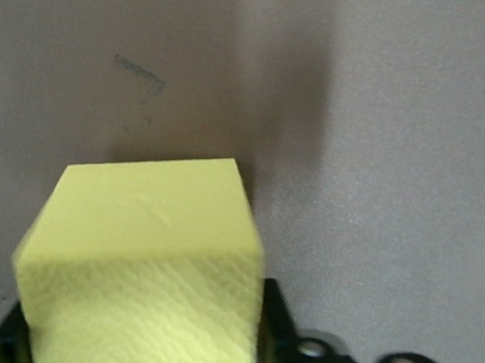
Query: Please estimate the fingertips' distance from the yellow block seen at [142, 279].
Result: 53 millimetres.
